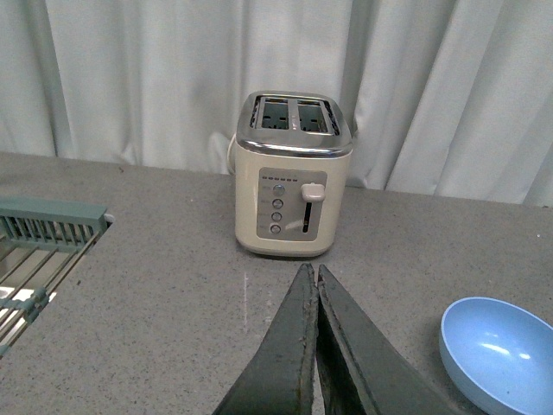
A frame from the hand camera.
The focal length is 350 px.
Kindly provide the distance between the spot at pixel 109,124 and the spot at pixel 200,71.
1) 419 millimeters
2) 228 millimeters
2)
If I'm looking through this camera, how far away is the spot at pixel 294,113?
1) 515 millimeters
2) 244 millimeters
1)
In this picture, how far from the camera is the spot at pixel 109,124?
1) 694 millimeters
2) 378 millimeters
1)
